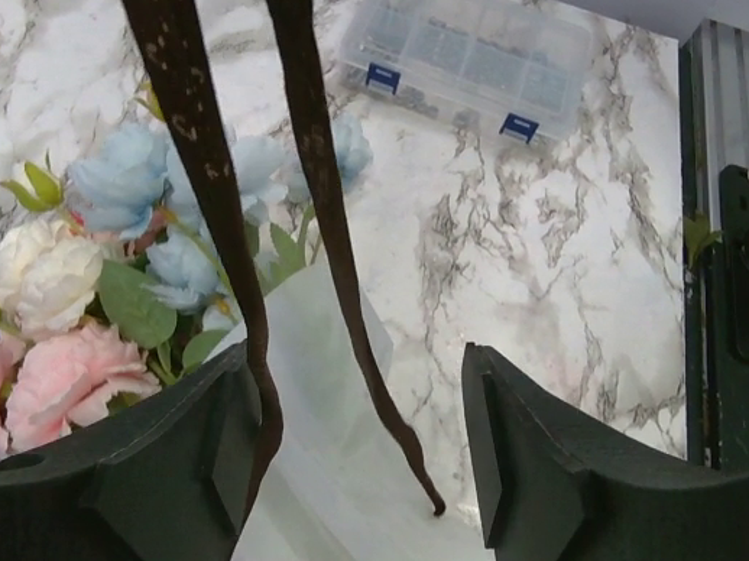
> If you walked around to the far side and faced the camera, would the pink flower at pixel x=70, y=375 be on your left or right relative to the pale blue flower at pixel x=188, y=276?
Right
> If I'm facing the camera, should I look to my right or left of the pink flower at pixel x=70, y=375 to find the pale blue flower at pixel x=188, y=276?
Left
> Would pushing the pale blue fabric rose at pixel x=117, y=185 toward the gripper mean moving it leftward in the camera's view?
No
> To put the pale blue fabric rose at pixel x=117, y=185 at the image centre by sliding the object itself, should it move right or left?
Right
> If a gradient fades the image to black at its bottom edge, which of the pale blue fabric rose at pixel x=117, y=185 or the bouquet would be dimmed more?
The bouquet
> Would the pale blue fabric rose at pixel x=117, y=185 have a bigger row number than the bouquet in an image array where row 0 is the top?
No
